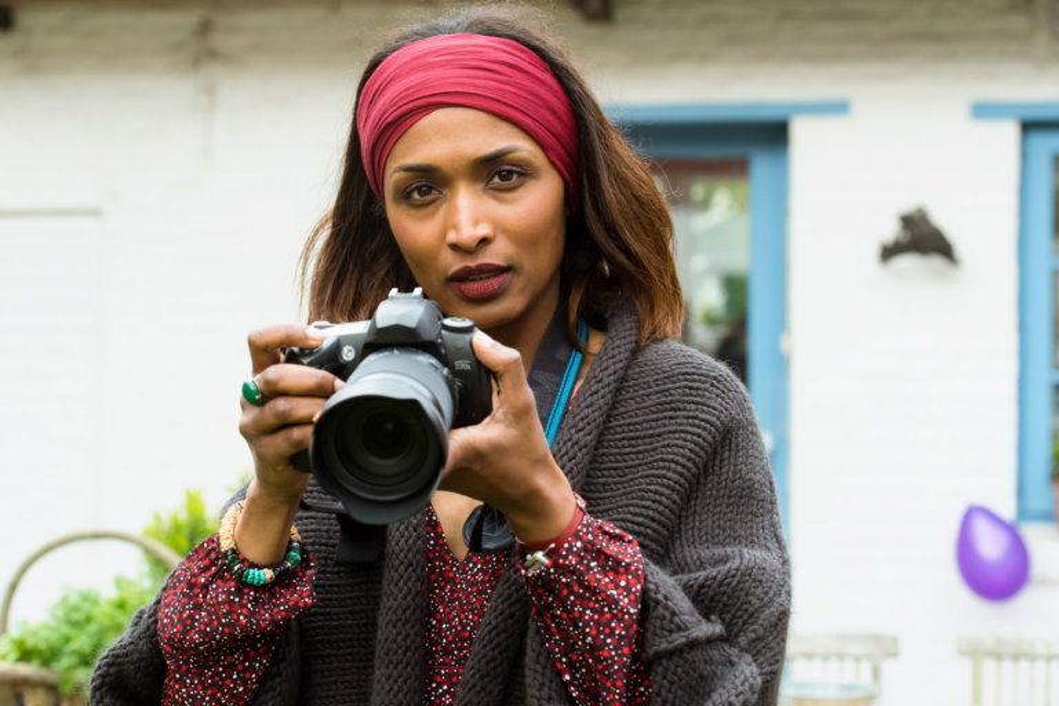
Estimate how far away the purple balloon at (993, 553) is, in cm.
393.9
